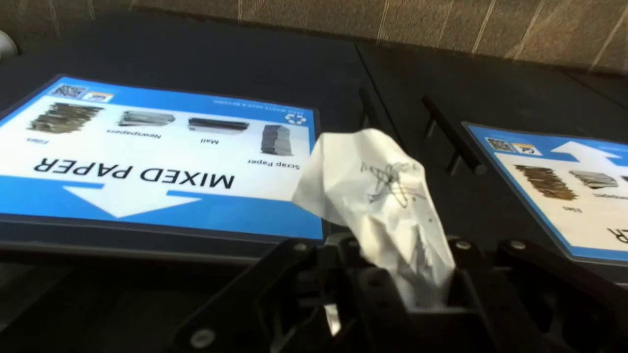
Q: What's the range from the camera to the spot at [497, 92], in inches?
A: approx. 24.0 in
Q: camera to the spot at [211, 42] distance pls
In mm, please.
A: approx. 587 mm
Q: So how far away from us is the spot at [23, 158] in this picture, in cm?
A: approx. 27.7 cm
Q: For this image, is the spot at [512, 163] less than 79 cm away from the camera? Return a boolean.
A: true
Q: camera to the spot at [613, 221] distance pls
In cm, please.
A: approx. 33.7 cm
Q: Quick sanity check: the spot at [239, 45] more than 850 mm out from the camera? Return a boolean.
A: false
